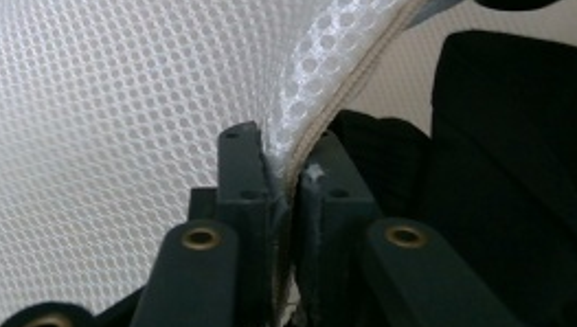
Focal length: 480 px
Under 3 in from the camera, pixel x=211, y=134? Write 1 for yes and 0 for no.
0
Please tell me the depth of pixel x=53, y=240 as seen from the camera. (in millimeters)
Somewhere near 163 mm.
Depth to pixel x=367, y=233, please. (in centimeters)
That's 7.3 cm.
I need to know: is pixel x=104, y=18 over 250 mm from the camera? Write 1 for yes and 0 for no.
0
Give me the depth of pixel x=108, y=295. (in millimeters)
It's 153 mm away.
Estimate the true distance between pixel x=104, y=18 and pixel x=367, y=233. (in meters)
Best guess: 0.123 m.
